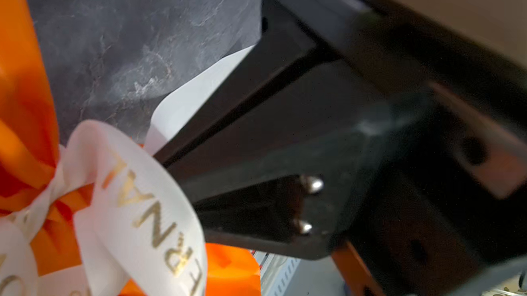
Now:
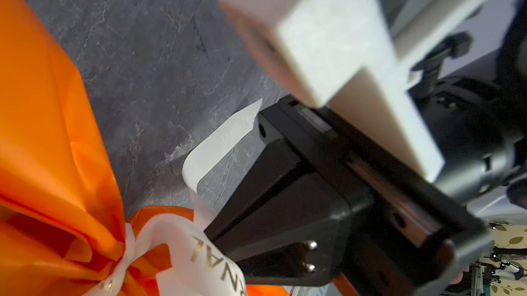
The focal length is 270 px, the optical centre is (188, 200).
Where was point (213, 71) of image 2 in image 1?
out of view
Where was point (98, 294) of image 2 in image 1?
[5, 227]
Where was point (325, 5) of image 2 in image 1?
out of view
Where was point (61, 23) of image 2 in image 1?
out of view
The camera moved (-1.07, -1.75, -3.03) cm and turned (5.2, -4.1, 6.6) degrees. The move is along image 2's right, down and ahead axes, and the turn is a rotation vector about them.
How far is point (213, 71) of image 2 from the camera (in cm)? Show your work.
Match in image 1: out of view, so can't triangulate
Depth ≈ 26.1 cm
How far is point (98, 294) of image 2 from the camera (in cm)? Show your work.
Match in image 1: (5, 227)
Lens distortion: small, but non-square pixels can throw off triangulation
Depth ≈ 11.9 cm
